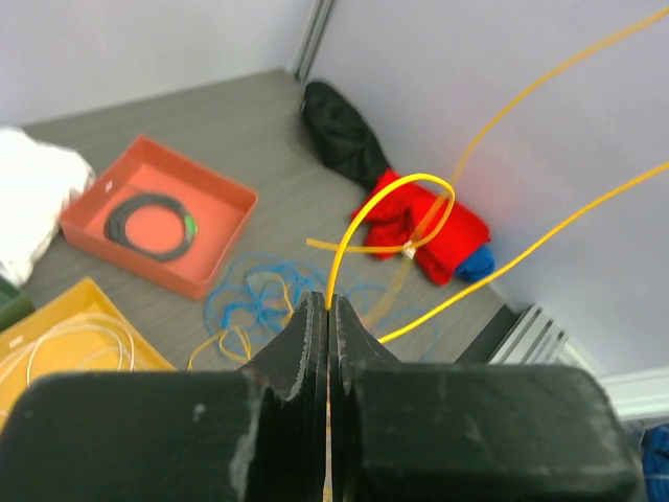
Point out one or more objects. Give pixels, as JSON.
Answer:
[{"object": "yellow cable", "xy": [392, 185]}]

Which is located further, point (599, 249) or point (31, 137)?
point (599, 249)

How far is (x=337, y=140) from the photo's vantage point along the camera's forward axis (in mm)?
757

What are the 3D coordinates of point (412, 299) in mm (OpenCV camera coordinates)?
(133, 80, 713)

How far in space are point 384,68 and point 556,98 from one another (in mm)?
333

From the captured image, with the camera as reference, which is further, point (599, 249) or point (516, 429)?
point (599, 249)

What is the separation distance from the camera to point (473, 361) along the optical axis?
69.7 cm

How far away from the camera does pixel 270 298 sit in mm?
615

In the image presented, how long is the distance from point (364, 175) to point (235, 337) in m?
0.403

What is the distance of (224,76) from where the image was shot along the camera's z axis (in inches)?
32.62

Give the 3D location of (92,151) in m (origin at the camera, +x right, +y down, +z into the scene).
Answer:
(-0.381, -0.160, 0.637)

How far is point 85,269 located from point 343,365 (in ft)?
1.861

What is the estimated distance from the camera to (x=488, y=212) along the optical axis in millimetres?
798

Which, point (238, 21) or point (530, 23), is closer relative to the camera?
point (530, 23)

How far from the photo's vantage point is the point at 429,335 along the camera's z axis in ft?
2.254

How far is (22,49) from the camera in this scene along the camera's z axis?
54.0cm

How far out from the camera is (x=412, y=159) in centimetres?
86.5

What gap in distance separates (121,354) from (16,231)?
7.63 inches
